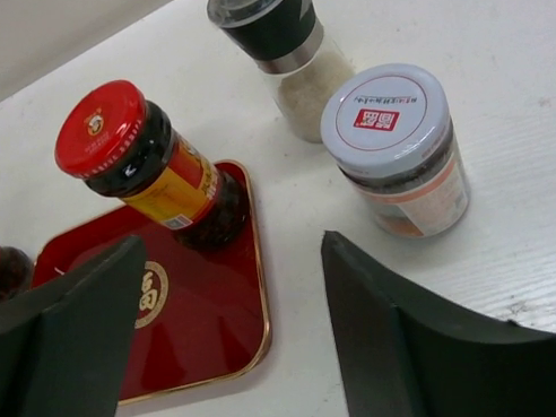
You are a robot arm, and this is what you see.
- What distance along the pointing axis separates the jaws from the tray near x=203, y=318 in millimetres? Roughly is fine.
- about 52 millimetres
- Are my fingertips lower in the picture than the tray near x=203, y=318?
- no
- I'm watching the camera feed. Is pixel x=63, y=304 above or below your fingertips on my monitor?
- below
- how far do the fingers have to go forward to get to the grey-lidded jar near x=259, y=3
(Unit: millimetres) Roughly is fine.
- about 152 millimetres
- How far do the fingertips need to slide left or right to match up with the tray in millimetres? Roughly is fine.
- 26 millimetres to the left
